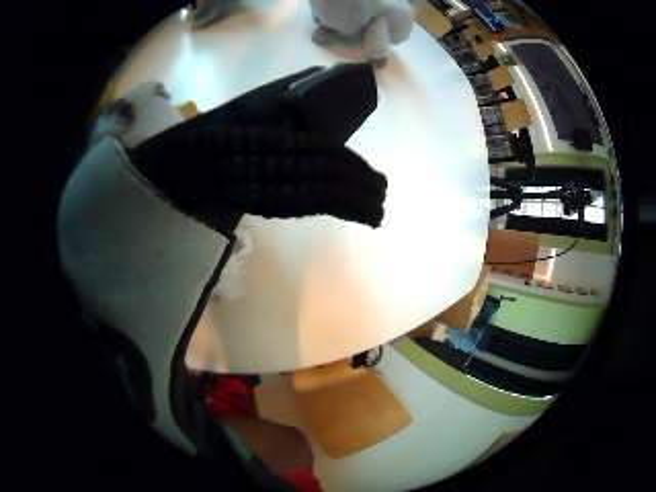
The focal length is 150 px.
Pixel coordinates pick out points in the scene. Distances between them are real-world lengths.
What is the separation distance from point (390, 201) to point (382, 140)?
6.7cm

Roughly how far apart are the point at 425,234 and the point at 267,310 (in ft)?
0.655

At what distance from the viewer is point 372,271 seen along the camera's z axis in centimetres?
15.5

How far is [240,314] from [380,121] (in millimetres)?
238

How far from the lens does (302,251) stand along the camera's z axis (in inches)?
4.99

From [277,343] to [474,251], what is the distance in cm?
41.5

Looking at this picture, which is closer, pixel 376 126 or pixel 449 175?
pixel 376 126

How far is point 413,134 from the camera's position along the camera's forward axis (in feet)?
0.513

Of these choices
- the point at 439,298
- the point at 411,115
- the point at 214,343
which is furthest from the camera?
the point at 439,298

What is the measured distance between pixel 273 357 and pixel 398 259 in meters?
0.174

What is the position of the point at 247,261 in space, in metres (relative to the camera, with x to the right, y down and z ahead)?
(-0.069, 0.020, 0.115)

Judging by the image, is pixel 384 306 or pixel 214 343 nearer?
pixel 214 343

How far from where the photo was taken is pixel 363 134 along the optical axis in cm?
13.5

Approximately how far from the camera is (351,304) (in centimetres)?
15.2

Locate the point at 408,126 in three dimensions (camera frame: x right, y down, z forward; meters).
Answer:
(0.094, -0.138, 0.153)

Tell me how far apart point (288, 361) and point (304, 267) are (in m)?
0.111

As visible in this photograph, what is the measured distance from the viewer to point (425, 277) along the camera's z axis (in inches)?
7.85

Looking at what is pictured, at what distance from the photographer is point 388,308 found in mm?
177

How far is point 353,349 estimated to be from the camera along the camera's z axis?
0.161 m

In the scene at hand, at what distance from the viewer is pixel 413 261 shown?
7.10 inches

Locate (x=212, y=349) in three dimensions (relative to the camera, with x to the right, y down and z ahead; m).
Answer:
(-0.125, 0.117, 0.108)

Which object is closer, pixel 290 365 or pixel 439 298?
pixel 290 365

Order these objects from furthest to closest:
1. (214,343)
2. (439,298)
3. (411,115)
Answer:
(439,298), (411,115), (214,343)
